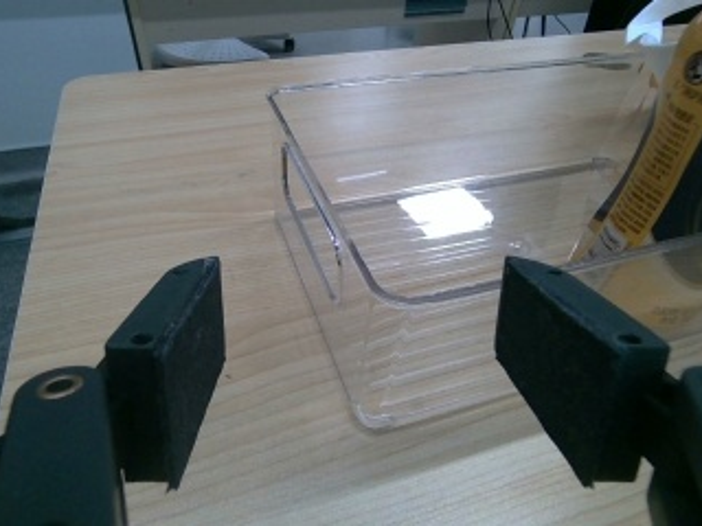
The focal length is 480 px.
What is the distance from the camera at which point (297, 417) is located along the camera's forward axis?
0.196 m

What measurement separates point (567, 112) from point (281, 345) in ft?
0.810

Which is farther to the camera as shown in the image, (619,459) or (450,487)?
(450,487)

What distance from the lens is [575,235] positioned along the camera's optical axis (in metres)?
0.298

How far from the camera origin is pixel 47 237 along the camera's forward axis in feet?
0.870

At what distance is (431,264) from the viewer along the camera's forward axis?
27.1 centimetres

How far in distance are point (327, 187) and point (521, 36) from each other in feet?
5.844

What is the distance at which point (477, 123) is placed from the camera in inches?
11.96

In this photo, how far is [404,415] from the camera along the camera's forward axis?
0.658 ft

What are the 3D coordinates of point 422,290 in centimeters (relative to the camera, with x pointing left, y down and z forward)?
(-3.7, 1.4, 25.5)

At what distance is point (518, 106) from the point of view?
306mm

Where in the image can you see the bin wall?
(330, 231)

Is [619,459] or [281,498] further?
[281,498]

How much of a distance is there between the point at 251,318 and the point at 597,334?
0.589ft

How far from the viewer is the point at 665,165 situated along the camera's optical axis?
203 mm

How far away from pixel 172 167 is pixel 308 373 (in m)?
0.195

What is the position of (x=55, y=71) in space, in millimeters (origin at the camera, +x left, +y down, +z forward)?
(778, -507, 1188)

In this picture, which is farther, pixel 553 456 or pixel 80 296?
pixel 80 296
